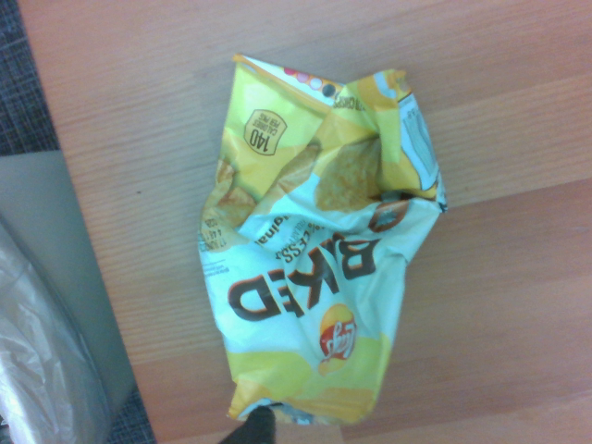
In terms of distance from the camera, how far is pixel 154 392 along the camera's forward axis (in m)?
0.280

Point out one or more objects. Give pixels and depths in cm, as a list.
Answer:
- chip bag [319, 250]: 23.0 cm

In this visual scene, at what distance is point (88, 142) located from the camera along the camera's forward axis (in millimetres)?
261

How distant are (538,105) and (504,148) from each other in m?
0.022

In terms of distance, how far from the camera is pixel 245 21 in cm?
24.6

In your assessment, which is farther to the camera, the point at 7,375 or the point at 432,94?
the point at 7,375

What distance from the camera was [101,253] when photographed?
27.0cm

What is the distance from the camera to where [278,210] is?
0.204 m

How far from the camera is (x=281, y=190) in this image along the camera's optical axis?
0.672 feet

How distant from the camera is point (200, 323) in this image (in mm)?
271

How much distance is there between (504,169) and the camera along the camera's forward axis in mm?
245

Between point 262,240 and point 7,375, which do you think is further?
point 7,375

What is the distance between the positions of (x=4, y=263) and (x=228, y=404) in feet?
0.786

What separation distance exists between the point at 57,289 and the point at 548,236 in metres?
0.385

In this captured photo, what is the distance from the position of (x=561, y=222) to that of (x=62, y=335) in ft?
1.205

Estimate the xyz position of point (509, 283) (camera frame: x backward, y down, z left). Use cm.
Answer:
(-25.3, 3.0, -9.5)

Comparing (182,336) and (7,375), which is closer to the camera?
(182,336)

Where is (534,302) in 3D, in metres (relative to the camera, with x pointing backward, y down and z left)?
(-0.253, 0.039, -0.106)
